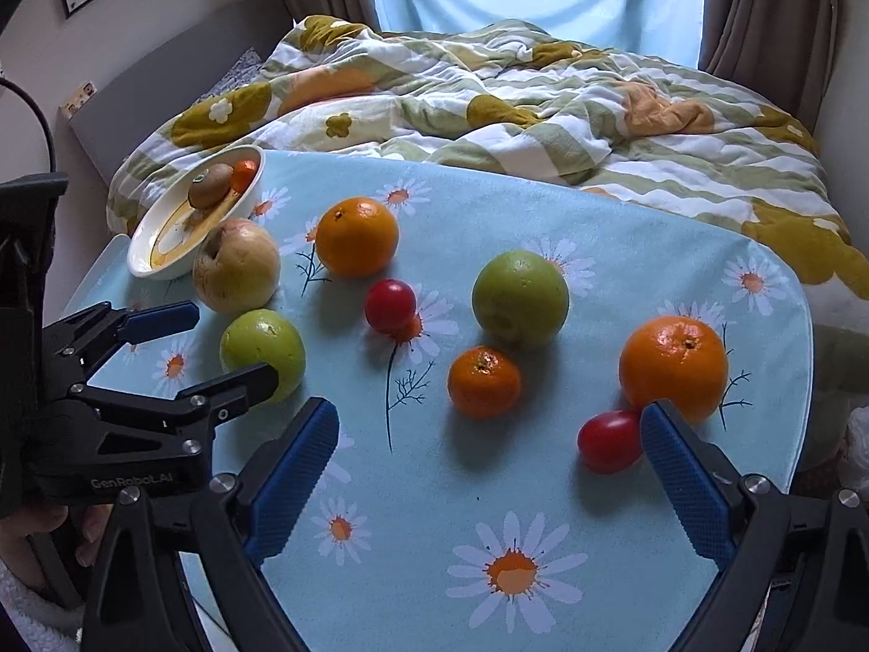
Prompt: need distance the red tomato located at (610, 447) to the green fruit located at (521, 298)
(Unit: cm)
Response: Approx. 8.2 centimetres.

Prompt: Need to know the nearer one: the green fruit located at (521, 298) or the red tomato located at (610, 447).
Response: The red tomato.

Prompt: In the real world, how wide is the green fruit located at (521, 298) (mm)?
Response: Approx. 50 millimetres.

